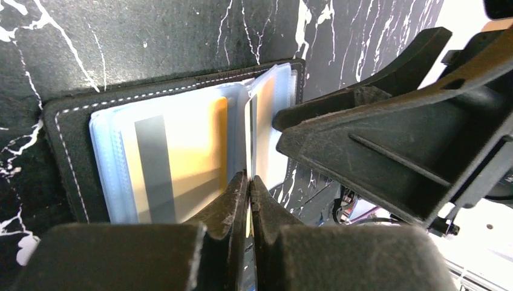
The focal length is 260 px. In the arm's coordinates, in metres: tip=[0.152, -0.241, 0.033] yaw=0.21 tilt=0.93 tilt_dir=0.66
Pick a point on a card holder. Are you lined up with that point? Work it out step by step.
Card holder: at (66, 112)
Spot straight below the gripper: (232, 171)
Gap right in the image ≈ -0.069 m
Gap up in the image ≈ 0.059 m
Image right, in the arm's axes = (cos(yaw), sin(yaw)) = (cos(0.21), sin(0.21)) = (0.978, 0.208)
Image up, in the arm's axes = (-sin(yaw), cos(yaw)) = (-0.208, 0.978)
Move = gap right * image right + gap up * image up = -0.069 * (0.978, 0.208) + 0.059 * (-0.208, 0.978) = (-0.080, 0.043) m
Goal = tip + move = (0.152, -0.241) + (-0.080, 0.043) = (0.072, -0.198) m
Distance to move = sqrt((-0.080)^2 + 0.043^2) = 0.091 m
Lined up (within 0.02 m)? 0.091 >= 0.02, so no
